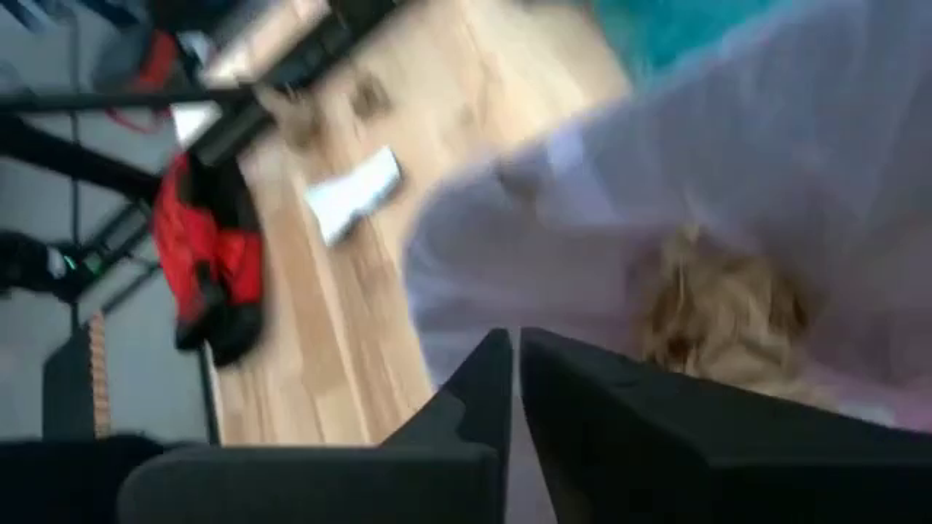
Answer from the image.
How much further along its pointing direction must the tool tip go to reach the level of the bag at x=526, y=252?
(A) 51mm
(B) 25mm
A
